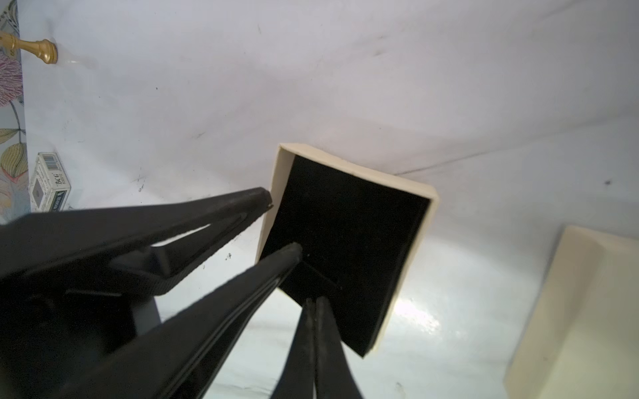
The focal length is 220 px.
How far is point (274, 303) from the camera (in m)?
0.188
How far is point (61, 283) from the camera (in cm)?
6.3
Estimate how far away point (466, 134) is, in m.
0.119
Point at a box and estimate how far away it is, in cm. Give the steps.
Position in the image: (356, 213)
Opposite edges: (262, 226), (405, 274)
Size in pixels = √((405 - 262)² + (274 - 226)²) = 151 px
True size ≈ 8.3 cm
Distance = focal length · true size / size in pixels = 220 · 8.3 / 151 = 12.1 cm
